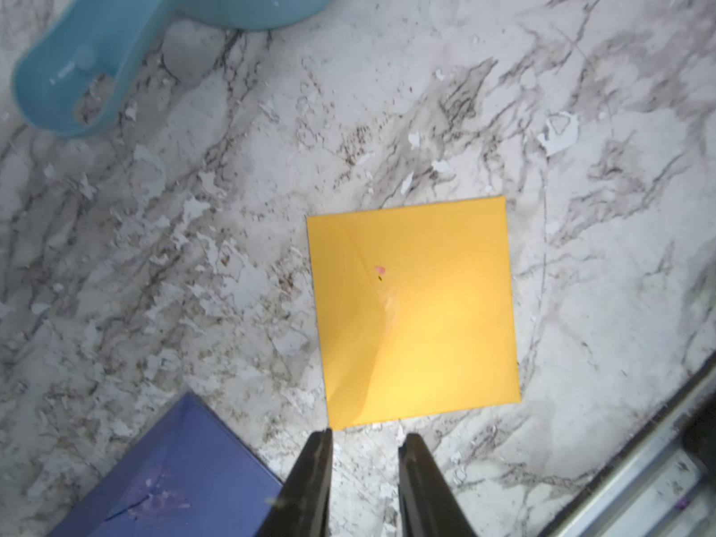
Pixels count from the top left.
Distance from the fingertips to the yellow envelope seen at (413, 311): 8.3 centimetres.
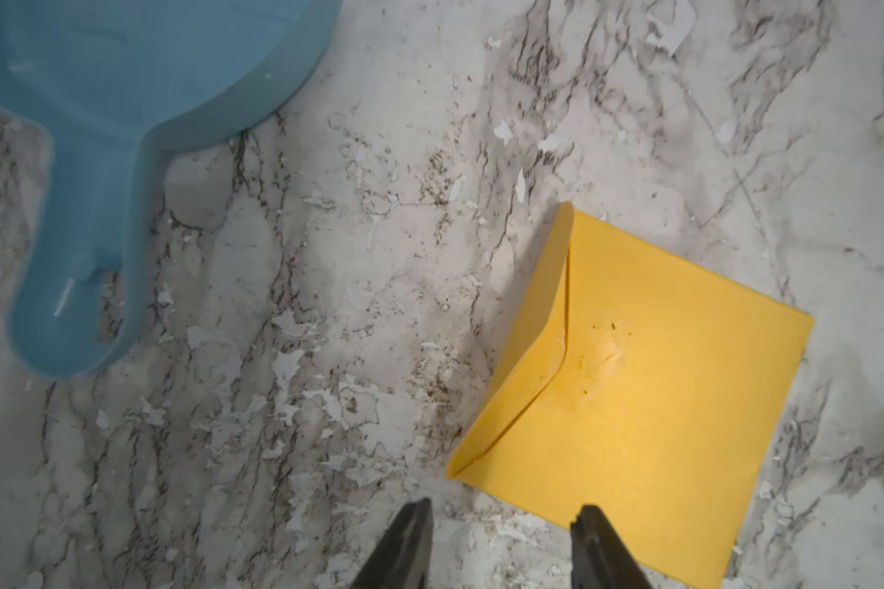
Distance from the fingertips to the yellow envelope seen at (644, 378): 7.9 centimetres.
